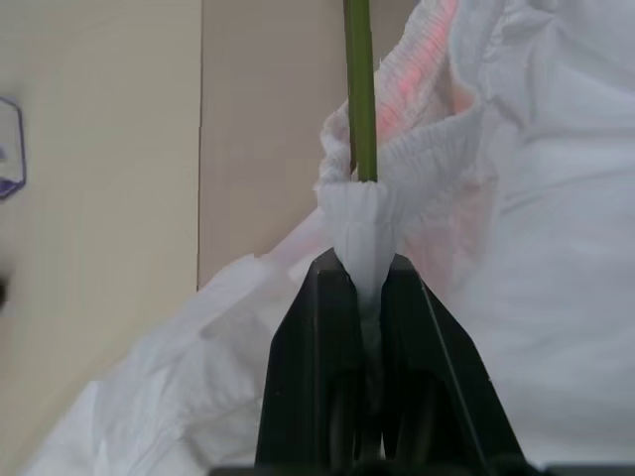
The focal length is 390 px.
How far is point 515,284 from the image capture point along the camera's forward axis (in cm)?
17.1

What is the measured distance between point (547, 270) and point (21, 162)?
1.288ft

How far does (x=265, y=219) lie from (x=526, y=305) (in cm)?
14.0

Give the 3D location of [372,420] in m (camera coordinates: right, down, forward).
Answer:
(0.010, 0.032, 0.070)

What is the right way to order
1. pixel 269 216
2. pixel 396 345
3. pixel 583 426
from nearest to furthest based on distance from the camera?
pixel 396 345
pixel 583 426
pixel 269 216

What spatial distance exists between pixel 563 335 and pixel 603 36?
0.141 metres

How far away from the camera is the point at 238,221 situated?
234 mm

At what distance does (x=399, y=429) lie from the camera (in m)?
0.065

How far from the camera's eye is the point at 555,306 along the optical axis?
163 mm

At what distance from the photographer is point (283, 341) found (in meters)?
0.065

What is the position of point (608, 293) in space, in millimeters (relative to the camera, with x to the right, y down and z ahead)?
(119, 21, 158)

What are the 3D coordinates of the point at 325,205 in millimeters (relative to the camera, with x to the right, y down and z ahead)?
(2, -7, 74)

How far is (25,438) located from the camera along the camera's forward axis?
0.254 metres

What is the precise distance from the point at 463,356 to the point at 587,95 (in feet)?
0.572

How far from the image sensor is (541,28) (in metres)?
0.182

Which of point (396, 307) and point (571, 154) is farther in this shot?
point (571, 154)

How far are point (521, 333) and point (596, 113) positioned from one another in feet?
0.348

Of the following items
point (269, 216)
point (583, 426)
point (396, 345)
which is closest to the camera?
point (396, 345)

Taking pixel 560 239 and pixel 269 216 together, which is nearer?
pixel 560 239

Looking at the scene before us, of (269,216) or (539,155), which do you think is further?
(269,216)

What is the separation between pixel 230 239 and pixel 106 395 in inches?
4.24

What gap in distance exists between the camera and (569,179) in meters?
0.172

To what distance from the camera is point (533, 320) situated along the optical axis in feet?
0.539
